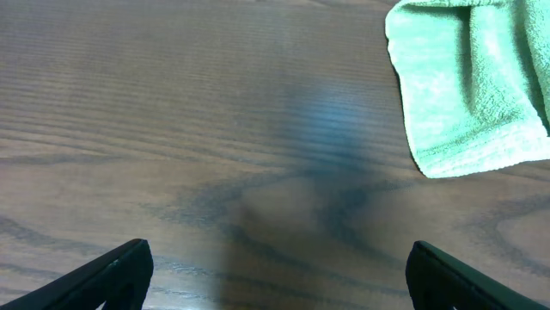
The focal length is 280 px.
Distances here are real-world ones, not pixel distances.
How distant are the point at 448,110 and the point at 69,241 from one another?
0.304 m

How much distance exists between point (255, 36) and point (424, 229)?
21.6cm

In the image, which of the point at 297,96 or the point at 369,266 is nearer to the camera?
the point at 369,266

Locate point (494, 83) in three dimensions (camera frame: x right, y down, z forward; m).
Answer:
(0.193, -0.065, 0.245)

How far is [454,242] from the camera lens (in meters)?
0.191

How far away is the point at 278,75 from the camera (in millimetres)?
245

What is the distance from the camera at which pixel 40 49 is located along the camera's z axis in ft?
0.826

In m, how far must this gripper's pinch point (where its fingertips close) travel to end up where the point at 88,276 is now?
0.053

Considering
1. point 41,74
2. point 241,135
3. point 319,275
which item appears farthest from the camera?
point 41,74

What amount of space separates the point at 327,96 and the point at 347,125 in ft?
0.102

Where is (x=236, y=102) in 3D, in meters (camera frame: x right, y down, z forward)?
(-0.034, -0.044, 0.233)

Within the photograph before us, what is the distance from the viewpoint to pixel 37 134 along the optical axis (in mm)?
217

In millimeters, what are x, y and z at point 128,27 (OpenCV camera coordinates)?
(-142, -122, 265)

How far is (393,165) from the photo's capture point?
0.213m

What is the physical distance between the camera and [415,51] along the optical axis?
25.9 centimetres

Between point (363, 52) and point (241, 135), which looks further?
point (363, 52)

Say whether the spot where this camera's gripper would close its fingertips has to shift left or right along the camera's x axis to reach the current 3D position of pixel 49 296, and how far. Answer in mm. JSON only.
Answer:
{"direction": "left", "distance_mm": 47}

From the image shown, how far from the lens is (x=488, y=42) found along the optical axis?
26.4cm

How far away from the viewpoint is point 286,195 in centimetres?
20.1

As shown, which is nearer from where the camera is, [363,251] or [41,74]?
[363,251]

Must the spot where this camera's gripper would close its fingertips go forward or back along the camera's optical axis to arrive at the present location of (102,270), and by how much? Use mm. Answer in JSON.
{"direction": "back", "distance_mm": 25}

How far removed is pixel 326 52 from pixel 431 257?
0.217 meters

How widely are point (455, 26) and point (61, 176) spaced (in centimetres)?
37.2

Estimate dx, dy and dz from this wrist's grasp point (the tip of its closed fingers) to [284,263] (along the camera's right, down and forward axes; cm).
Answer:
(0.6, 3.7, 8.8)

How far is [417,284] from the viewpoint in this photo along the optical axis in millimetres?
88

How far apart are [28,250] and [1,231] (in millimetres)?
25

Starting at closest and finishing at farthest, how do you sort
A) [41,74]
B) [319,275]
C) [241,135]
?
[319,275], [241,135], [41,74]
